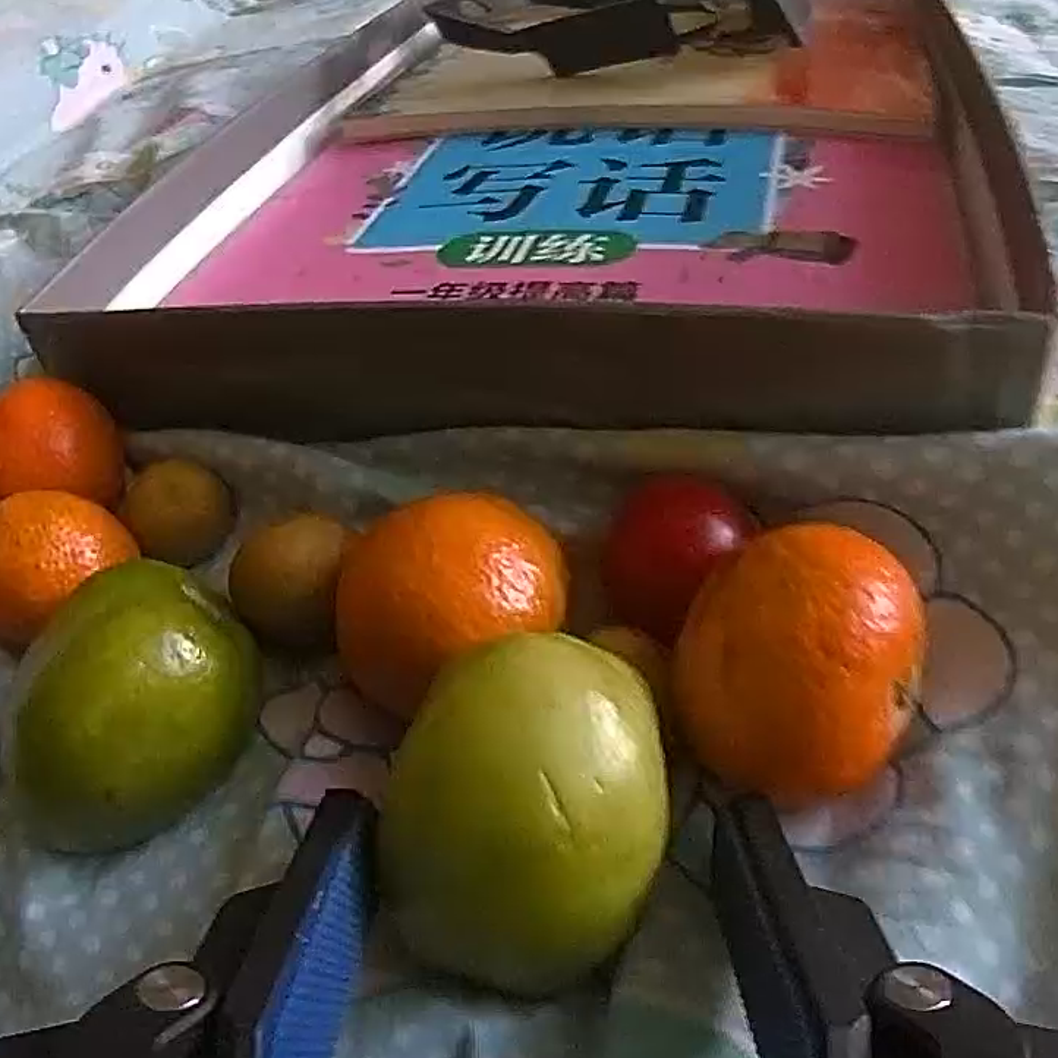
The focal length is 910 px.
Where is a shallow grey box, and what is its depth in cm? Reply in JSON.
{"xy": [542, 378], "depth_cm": 15.8}
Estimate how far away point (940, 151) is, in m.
0.234
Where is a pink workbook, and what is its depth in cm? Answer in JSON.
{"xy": [572, 224], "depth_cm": 22.7}
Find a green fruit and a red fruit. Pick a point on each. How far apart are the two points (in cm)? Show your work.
Green fruit: pixel (523, 825), depth ~ 10.4 cm
Red fruit: pixel (679, 535), depth ~ 14.6 cm
Difference across the image ~ 4.3 cm
Depth difference = 14.6 - 10.4 = 4.2 cm
Straight-line distance = sqrt(difference across the image**2 + depth difference**2) = sqrt(4.3**2 + 4.2**2) = 6.0 cm
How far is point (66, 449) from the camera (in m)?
0.175
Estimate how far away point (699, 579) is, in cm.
14.3
